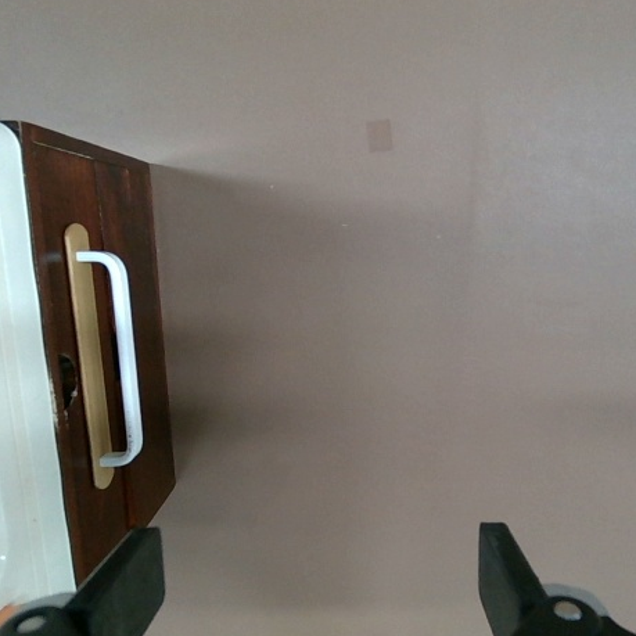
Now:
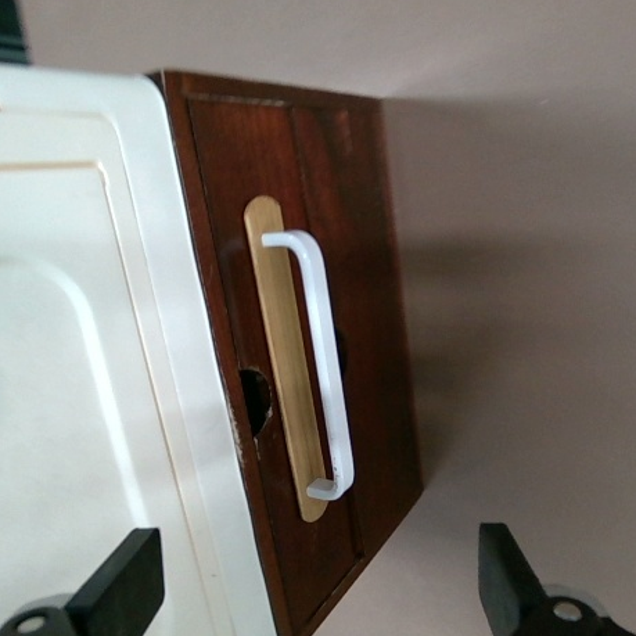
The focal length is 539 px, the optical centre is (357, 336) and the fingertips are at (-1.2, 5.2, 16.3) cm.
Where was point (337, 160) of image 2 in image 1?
[122, 205]
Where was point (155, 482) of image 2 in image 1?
[1, 439]
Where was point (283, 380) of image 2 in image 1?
[86, 368]
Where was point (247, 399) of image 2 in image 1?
[61, 378]
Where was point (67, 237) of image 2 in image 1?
out of view
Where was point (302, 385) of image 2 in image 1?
[98, 374]
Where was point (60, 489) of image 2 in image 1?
out of view
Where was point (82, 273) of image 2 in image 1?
out of view
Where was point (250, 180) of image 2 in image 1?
[68, 210]
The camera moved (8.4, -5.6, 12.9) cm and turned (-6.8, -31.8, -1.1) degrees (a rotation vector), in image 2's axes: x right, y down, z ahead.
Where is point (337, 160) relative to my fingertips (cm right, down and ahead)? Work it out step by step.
In image 1: (122, 205)
Lens distortion: small
Without the rotation = (122, 205) rotated by (6.8, 31.8, 1.1) degrees = (436, 145)
Disparity in x = 436 − 337 = 99 px
Pixels from centre = 436 − 357 = 79 px
Depth = (focal length × move right − pixels from centre × move ahead) / disparity = (539 × 8.4 − 79 × 12.9) / 99 = (4527.6 − 1019.1) / 99 = 3508.5 / 99 = 35.4 cm
Right of the camera = (x − centre x) × depth / focal length = (337 − 357) × 35.4 / 539 = -1.3 cm
Down from the camera = (y − centre y) × depth / focal length = (160 − 336) × 35.4 / 539 = -11.6 cm
Offset = (right, down, depth) − fingertips = (-1.3, -11.6, 35.4) − (-1.2, 5.2, 16.3) = (-0.1, -16.8, 19.1) cm
If I closed now, would that point be between the fingertips? no
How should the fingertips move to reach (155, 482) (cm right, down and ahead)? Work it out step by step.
In image 1: (1, 439)
Lens distortion: small
Without the rotation = (1, 439) rotated by (6.8, 31.8, 1.1) degrees = (343, 358)
Disparity in x = 343 − 155 = 188 px
Pixels from centre = 343 − 357 = -14 px
Depth = (focal length × move right − pixels from centre × move ahead) / disparity = (539 × 8.4 − (-14) × 12.9) / 188 = (4527.6 − (-180.6)) / 188 = 4708.2 / 188 = 25.0 cm
Right of the camera = (x − centre x) × depth / focal length = (155 − 357) × 25.0 / 539 = -9.4 cm
Down from the camera = (y − centre y) × depth / focal length = (482 − 336) × 25.0 / 539 = 6.8 cm
Offset = (right, down, depth) − fingertips = (-9.4, 6.8, 25.0) − (-1.2, 5.2, 16.3) = (-8.2, 1.6, 8.7) cm
If I closed now, would that point be between the fingertips? no
